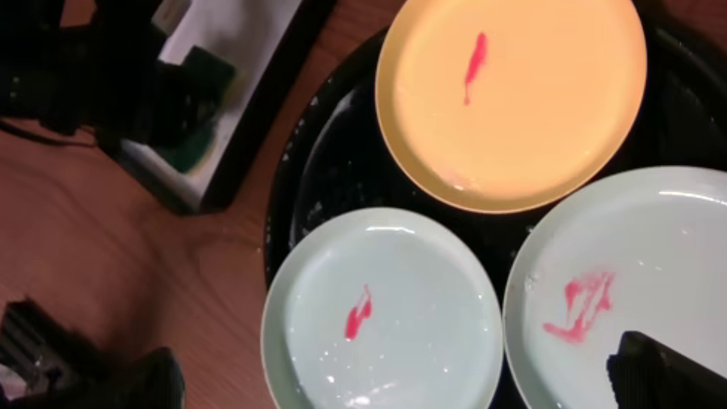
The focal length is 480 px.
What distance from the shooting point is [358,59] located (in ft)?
1.307

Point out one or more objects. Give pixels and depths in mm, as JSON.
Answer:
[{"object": "yellow plate", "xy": [514, 74], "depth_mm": 333}]

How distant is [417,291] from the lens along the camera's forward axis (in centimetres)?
35.6

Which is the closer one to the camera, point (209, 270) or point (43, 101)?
point (43, 101)

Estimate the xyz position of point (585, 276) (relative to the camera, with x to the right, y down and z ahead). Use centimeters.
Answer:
(14.3, 4.7, 30.1)

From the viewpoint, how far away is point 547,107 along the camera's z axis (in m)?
0.321

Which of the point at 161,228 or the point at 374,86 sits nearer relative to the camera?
the point at 374,86

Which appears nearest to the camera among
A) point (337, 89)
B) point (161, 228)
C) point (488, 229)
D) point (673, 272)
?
point (673, 272)

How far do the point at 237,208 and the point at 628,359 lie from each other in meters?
0.411

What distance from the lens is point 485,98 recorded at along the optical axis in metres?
0.344

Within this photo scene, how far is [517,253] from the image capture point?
0.329 m

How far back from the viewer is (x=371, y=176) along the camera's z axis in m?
0.393

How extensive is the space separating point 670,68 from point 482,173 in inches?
5.33

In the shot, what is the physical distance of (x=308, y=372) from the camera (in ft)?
1.276

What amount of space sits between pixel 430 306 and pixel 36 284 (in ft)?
1.696

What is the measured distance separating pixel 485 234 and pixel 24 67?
31.3 centimetres

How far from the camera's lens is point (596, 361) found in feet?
0.960

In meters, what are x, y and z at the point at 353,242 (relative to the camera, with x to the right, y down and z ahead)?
(-0.007, 0.031, 0.383)
